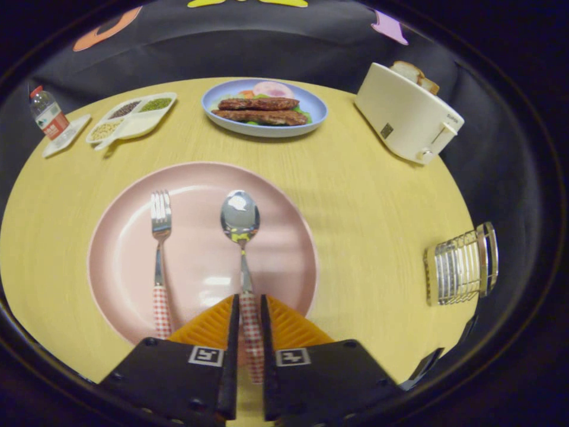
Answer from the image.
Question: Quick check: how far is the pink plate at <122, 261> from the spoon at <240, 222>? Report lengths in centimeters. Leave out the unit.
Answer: 12

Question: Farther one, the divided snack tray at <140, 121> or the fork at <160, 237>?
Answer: divided snack tray

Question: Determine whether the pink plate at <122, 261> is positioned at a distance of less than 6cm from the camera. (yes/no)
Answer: no

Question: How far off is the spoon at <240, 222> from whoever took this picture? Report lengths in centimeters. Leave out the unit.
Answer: 17

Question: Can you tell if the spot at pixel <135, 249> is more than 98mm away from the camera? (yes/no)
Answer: yes

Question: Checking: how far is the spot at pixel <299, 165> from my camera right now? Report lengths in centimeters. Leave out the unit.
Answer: 23

